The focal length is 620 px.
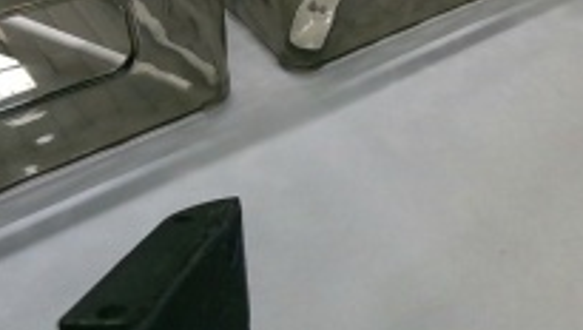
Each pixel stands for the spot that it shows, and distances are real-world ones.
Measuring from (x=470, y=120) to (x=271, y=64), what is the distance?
0.084m

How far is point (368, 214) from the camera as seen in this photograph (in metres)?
0.211

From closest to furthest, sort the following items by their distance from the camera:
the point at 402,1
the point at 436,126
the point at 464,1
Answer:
the point at 436,126 < the point at 402,1 < the point at 464,1

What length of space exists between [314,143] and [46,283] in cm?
9.7

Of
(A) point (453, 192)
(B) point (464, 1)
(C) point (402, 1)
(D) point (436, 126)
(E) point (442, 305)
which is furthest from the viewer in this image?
(B) point (464, 1)

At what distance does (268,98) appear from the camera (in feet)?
0.810

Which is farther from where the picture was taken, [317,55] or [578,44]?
[578,44]

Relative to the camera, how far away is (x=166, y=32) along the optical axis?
20.7cm

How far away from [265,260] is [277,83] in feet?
0.269

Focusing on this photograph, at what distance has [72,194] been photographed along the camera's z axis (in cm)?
21.6

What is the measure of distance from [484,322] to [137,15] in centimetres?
14.0

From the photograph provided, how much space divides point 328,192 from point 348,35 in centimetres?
7.4

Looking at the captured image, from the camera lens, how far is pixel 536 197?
0.215m

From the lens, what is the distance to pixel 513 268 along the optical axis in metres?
0.195

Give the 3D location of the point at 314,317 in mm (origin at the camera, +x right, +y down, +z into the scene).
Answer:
(7, 46, 185)

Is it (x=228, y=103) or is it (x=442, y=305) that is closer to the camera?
(x=442, y=305)

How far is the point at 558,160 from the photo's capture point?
227 millimetres

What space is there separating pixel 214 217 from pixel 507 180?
0.156 meters

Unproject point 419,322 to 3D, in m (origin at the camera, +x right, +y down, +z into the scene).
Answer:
(0.039, 0.048, 0.183)

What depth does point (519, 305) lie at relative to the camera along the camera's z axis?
0.186 m

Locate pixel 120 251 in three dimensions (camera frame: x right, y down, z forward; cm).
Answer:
(-5.1, 2.7, 20.1)

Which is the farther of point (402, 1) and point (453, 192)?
point (402, 1)

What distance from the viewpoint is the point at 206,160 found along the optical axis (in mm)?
226
